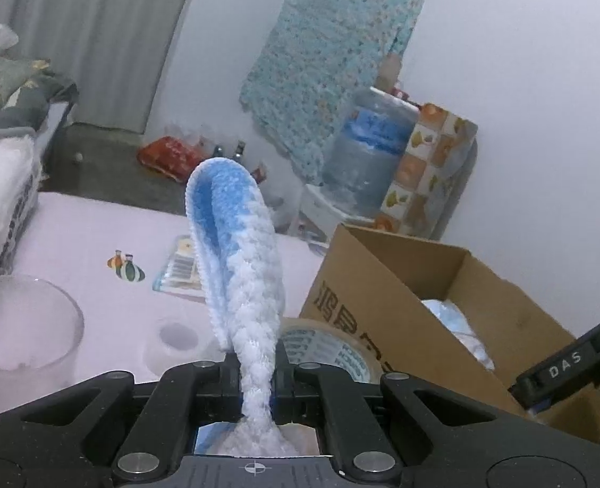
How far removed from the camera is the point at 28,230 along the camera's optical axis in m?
0.364

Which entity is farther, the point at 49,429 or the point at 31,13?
the point at 31,13

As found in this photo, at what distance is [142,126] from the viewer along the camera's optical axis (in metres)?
2.611

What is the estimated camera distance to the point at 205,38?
2.366m

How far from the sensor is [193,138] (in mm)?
2465

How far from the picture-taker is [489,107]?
1097mm

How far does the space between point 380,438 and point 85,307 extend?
30.2cm

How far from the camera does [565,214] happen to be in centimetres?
87.3

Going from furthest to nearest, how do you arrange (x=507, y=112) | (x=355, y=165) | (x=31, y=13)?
(x=31, y=13) > (x=355, y=165) > (x=507, y=112)

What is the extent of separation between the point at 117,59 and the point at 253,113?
103.2 centimetres

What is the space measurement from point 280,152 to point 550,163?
4.981ft

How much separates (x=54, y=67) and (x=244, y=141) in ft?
4.747

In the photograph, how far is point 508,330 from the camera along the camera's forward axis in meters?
0.407

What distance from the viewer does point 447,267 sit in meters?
0.481

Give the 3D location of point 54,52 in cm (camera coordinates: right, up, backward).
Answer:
(-161.8, 132.1, -207.9)

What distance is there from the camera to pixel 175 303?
0.352 m

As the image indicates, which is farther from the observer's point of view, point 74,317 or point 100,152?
point 100,152

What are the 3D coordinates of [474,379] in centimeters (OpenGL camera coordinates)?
(10.5, -7.9, -20.9)

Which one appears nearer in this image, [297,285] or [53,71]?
[297,285]

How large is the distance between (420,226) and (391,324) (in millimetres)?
926

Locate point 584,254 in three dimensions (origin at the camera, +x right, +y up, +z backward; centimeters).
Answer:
(72.8, -2.1, -81.6)

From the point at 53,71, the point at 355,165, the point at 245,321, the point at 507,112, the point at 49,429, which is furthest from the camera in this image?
the point at 355,165

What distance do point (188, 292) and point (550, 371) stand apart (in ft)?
1.056
